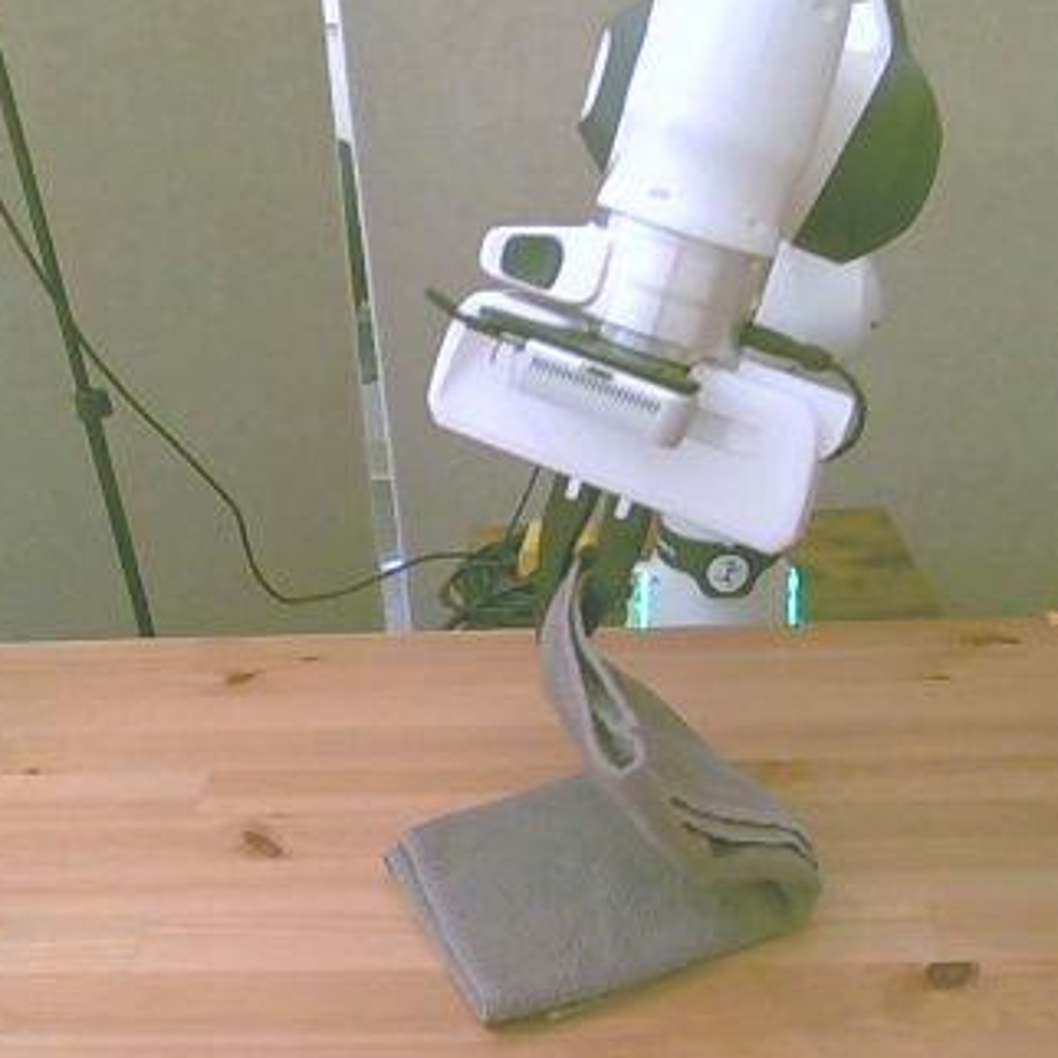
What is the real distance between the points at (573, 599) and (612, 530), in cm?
4.3
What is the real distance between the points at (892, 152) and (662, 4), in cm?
14.4
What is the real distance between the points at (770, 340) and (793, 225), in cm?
9.7
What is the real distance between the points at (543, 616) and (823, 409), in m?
0.176
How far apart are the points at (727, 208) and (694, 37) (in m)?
0.068
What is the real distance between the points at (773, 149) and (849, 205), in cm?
10.3
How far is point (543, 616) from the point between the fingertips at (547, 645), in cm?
2.2
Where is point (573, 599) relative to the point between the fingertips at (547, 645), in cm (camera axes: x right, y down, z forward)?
1.3, -2.2, -2.6
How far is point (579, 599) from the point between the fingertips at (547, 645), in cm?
3.9
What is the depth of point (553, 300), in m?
0.612
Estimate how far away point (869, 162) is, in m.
0.627
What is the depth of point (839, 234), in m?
0.653
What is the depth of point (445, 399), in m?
0.652
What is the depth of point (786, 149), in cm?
55.5
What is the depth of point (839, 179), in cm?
63.2
